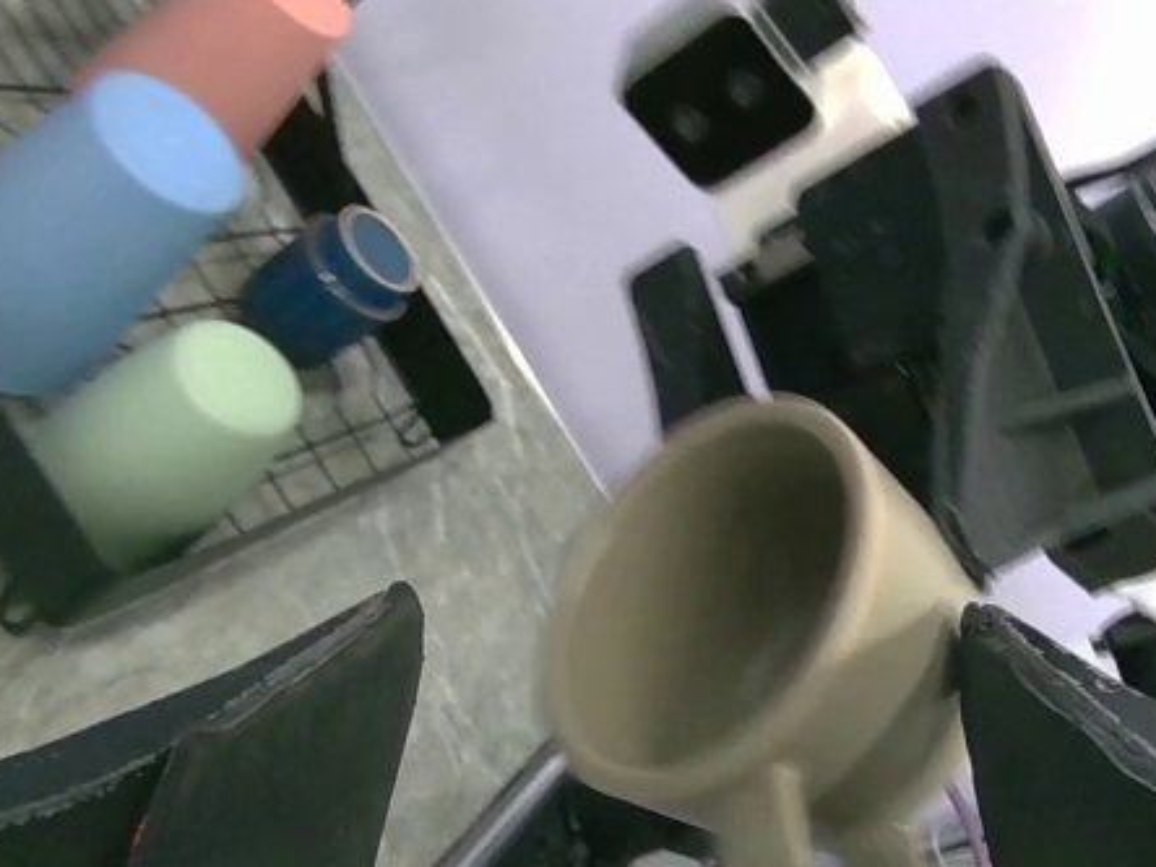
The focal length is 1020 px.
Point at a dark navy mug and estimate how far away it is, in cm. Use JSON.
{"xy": [337, 282], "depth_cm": 52.3}
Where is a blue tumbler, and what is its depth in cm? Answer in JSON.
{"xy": [68, 227], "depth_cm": 36.8}
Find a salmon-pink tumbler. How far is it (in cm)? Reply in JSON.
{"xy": [214, 29], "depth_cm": 48.2}
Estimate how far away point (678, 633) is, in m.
0.18
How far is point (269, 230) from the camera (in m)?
0.62
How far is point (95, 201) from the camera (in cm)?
36.3
